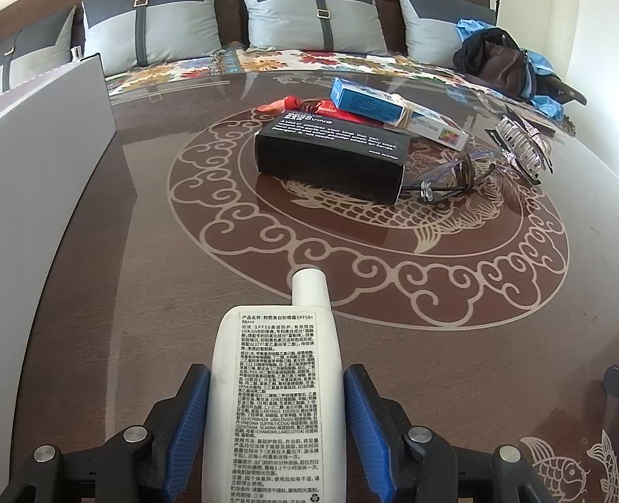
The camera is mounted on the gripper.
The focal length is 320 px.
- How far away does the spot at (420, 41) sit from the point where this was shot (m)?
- Approx. 1.144 meters.
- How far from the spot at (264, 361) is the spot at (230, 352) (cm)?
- Approx. 1.3 centimeters.
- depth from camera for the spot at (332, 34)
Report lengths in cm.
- Approx. 103.1 centimeters.
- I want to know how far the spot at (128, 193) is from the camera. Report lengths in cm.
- Approx. 21.4 centimeters.
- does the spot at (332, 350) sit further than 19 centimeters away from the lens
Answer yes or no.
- No.
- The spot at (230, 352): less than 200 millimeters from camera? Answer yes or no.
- Yes.
